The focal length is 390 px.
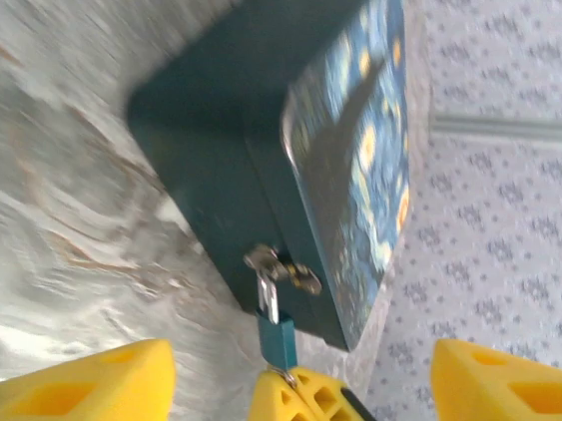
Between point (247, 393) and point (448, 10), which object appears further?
point (448, 10)

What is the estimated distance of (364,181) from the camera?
0.19 metres

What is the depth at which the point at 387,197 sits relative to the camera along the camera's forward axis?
239 mm

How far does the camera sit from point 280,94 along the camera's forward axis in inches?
4.73

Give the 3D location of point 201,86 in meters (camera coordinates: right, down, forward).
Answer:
(-0.028, -0.044, 0.139)

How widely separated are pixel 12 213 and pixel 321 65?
0.11m

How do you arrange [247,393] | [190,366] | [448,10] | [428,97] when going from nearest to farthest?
[190,366] < [247,393] < [448,10] < [428,97]

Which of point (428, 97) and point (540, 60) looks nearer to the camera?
point (540, 60)

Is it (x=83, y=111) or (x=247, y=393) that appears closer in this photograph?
(x=83, y=111)

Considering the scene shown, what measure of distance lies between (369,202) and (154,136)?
0.12m

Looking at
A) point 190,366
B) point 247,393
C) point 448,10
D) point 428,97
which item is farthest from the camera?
point 428,97

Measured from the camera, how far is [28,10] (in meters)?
0.12

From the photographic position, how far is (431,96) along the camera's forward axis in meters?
0.73

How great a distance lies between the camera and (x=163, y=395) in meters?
0.09

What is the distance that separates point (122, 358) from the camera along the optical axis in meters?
0.08

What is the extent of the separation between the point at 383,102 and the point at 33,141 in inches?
6.04

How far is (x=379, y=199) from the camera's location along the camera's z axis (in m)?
0.22

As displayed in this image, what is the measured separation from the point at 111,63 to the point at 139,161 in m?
0.04

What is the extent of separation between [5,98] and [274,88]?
8.0 centimetres

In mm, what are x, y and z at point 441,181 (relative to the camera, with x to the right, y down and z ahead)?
(333, -61, 802)

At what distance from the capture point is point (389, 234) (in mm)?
264

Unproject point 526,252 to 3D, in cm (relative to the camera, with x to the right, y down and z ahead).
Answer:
(44.2, 7.6, 68.7)

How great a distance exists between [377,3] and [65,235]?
15.5 cm
